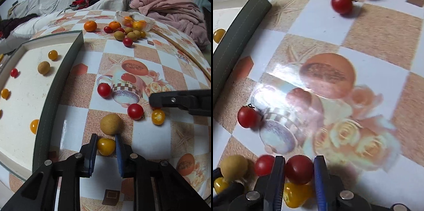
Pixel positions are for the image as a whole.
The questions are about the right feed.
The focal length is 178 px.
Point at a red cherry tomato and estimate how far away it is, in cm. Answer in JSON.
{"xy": [298, 169], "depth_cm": 11.5}
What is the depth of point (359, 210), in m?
0.065
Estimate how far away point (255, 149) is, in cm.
16.7
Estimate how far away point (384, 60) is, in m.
0.131
